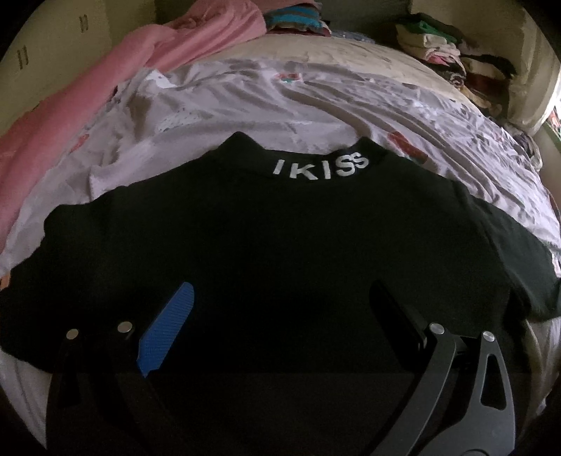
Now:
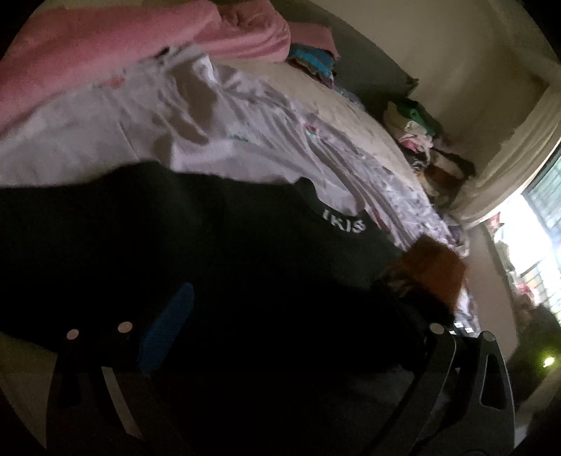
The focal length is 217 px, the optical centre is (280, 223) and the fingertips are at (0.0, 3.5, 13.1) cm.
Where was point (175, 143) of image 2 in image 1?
[91, 175]
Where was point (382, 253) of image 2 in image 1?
[408, 192]
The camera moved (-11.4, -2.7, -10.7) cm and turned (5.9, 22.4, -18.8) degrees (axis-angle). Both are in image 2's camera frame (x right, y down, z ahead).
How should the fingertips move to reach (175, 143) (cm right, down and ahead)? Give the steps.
Same point in image 1: (91, 175)
Lens distortion: too large to triangulate
Depth ≈ 19.3 cm
Right of the camera ≈ -10.8 cm
Down from the camera ≈ -8.2 cm
Offset = (right, down, depth) − fingertips = (-10.8, -8.2, 19.3) − (0.0, 3.5, 13.1) = (-10.8, -11.7, 6.2) cm
Between the fingers? no
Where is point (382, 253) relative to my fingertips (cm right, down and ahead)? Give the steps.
Same point in image 1: (408, 192)
Lens distortion: large, but it mostly cancels out here
Without the rotation = (408, 192) rotated by (-5.9, -22.4, 18.8) degrees = (311, 241)
Parallax in x = 311 − 382 = -71 px
Pixels from centre = 311 − 280 = 31 px
Depth = (focal length × move right − pixels from centre × move ahead) / parallax = (217 × (-11.4) − 31 × (-10.7)) / (-71) = (-2473.8 − (-331.7)) / (-71) = -2142.1 / (-71) = 30.2 cm
Right of the camera ≈ 15.5 cm
Down from the camera ≈ 4.5 cm
Offset = (right, down, depth) − fingertips = (15.5, 4.5, 30.2) − (0.0, 3.5, 13.1) = (15.5, 1.0, 17.1) cm
Between the fingers? no
